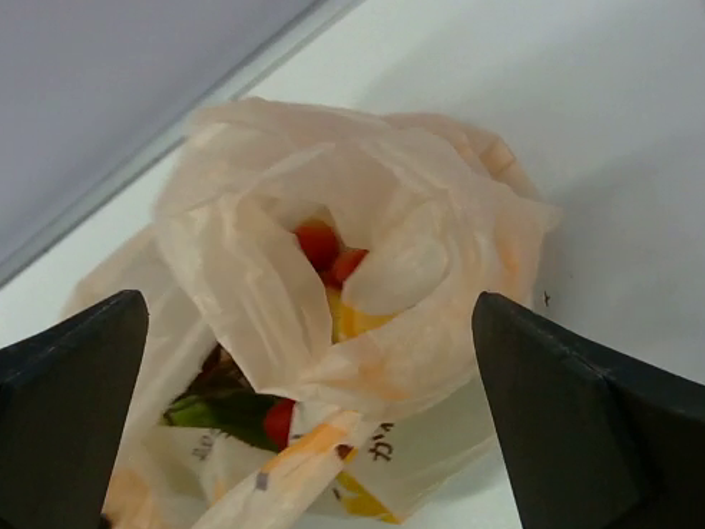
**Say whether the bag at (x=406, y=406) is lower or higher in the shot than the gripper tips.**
lower

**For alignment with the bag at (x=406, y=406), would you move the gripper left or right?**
right

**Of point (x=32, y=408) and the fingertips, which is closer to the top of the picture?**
the fingertips

